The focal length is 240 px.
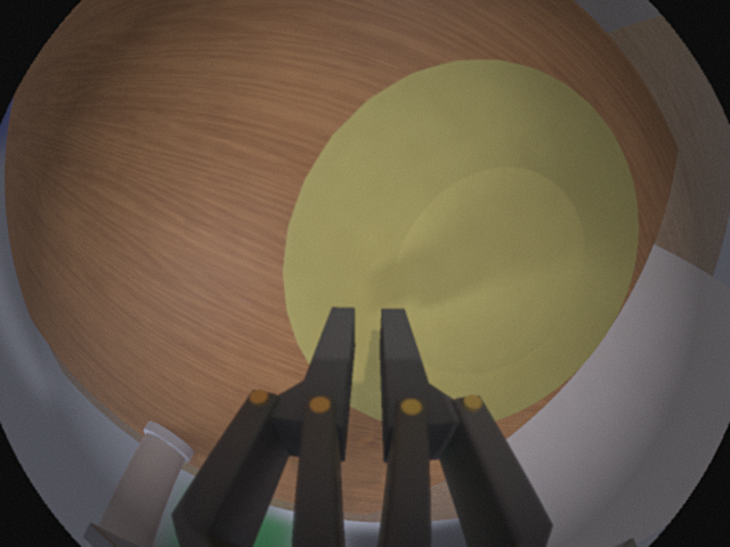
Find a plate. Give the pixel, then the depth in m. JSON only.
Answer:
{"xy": [468, 231], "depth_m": 0.107}

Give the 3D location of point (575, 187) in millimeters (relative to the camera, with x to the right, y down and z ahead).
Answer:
(113, -46, 92)

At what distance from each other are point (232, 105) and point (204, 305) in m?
0.117

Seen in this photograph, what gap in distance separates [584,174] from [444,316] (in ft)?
0.372

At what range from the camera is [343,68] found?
82 millimetres

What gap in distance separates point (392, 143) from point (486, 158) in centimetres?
4.4

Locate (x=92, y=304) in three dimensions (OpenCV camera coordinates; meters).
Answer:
(-0.284, 0.033, 0.139)

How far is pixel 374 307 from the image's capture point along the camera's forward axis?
0.394 ft

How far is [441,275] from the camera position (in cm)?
11.6

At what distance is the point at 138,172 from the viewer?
96mm

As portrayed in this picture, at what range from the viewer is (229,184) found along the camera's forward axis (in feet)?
0.337

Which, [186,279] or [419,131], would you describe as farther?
[186,279]

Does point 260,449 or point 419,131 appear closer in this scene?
point 260,449

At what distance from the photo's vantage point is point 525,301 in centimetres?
12.2

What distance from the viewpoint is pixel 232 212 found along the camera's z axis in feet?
0.356

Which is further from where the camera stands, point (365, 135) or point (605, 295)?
point (605, 295)

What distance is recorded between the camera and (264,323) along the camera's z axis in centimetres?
13.4

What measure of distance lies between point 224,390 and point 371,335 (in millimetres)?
142
